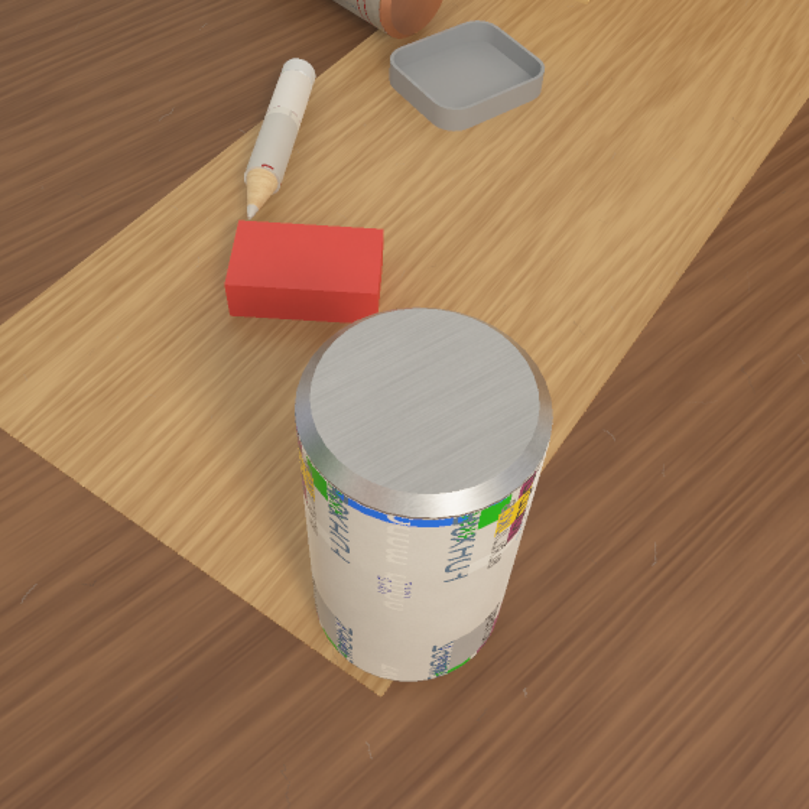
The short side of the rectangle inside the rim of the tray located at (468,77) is 59 mm.
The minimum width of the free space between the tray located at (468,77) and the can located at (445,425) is 230 mm.
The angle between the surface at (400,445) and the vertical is 90 deg.
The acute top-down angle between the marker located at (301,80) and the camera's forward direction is 5 deg.
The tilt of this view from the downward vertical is 36 deg.
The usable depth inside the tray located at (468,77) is 11 mm.
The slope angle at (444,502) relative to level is 45 deg.
